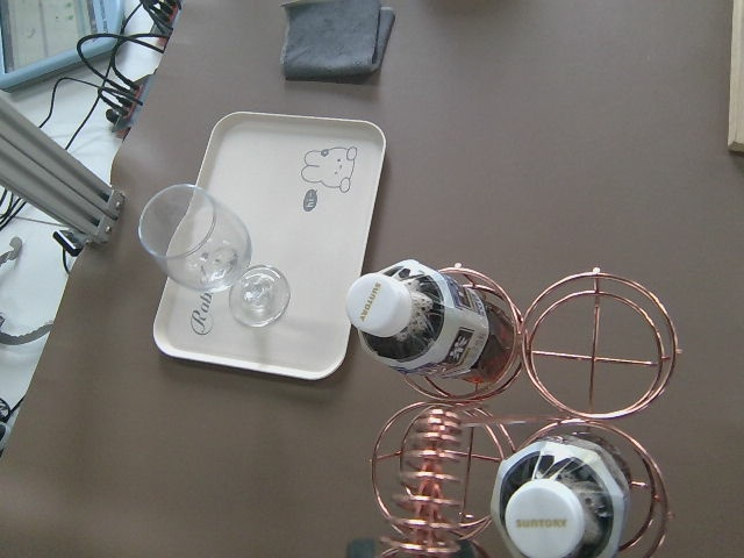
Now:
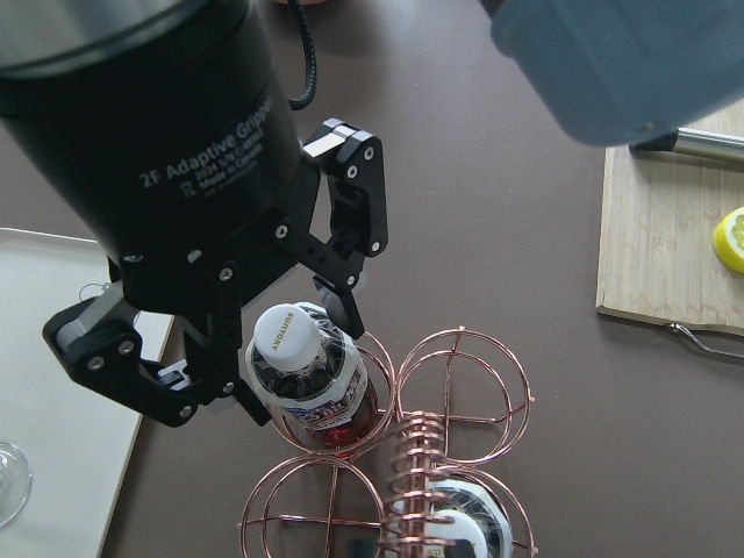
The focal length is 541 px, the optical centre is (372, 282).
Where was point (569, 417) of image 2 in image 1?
[711, 239]
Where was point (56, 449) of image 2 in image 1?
[305, 269]
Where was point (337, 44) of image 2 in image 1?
out of view
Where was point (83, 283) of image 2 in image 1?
[305, 151]
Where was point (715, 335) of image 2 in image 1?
out of view
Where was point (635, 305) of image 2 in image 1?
out of view
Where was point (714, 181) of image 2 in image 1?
out of view
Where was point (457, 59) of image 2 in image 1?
out of view
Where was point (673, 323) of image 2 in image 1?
out of view
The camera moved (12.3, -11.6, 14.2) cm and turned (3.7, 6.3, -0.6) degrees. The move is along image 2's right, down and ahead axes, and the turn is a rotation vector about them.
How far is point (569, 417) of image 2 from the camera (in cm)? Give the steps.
Match in image 1: (711, 239)
Lens distortion: small
Corrected for the turn = (711, 239) rotated by (-3.7, -6.3, 0.6) degrees = (633, 279)
Disparity in y = 279 - 417 = -138 px
Pixels from centre = 279 - 282 = -3 px
Depth = (focal length · move down - pixels from centre · move ahead) / disparity = (541 · (-11.6) - (-3) · 14.2) / (-138) = (-6275.6 - (-42.6)) / (-138) = -6233 / (-138) = 45.2 cm
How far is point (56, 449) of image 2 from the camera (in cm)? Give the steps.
Match in image 1: (305, 269)
Lens distortion: small
Corrected for the turn = (305, 269) rotated by (-3.7, -6.3, 0.6) degrees = (243, 303)
Disparity in x = 243 - 56 = 187 px
Pixels from centre = 243 - 372 = -129 px
Depth = (focal length · move right - pixels from centre · move ahead) / disparity = (541 · 12.3 - (-129) · 14.2) / 187 = (6654.3 - (-1831.8)) / 187 = 8486.1 / 187 = 45.4 cm
